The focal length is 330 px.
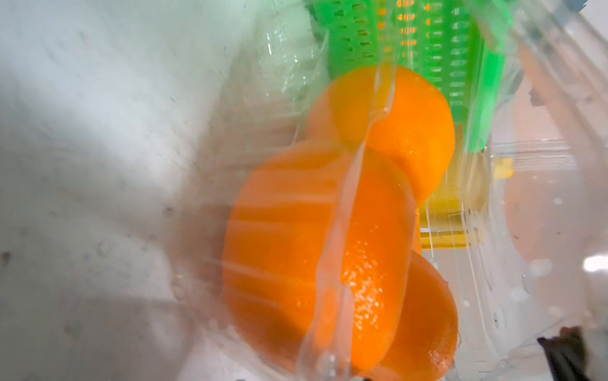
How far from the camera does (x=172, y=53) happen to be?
9.9 centimetres

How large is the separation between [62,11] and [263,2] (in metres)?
0.097

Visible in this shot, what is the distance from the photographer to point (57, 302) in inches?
2.70

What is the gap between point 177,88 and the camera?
10.1 cm

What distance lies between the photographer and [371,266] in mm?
95

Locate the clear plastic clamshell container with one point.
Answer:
(328, 367)

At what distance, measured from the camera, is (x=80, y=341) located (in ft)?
0.239

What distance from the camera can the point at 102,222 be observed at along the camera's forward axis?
0.078m

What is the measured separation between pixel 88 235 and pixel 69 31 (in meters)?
0.042

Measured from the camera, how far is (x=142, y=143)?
8.9 centimetres

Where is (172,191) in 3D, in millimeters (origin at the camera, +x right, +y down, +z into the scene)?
(-40, 1, 100)

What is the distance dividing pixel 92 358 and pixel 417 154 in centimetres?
13.2

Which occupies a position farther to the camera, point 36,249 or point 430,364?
point 430,364

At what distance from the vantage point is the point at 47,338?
0.067 m

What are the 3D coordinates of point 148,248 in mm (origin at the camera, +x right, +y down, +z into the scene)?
(-44, 15, 91)

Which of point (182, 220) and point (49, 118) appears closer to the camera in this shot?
point (49, 118)

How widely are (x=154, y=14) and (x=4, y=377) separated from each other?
8.7 centimetres
